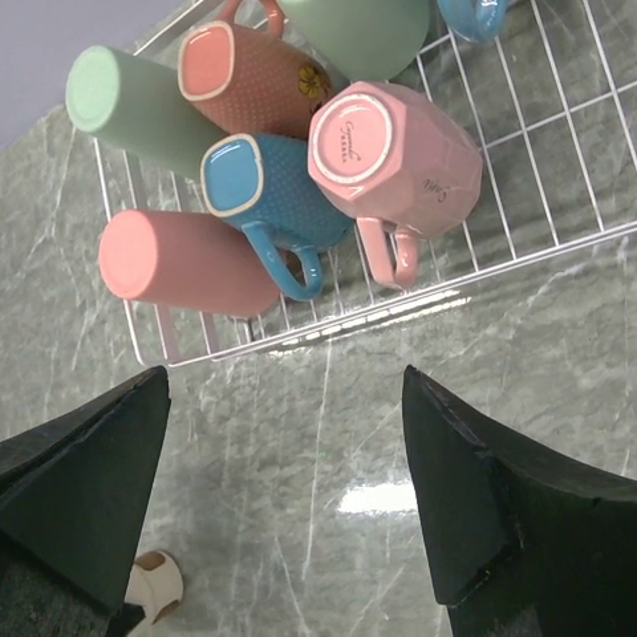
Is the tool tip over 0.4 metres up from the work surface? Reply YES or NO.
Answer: NO
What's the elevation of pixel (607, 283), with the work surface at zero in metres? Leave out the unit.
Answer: 0.000
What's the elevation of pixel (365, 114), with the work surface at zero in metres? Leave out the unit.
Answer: 0.157
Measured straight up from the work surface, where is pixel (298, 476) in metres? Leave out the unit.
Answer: 0.000
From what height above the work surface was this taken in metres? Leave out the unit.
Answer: 0.408
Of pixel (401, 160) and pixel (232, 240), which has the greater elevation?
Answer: pixel (401, 160)
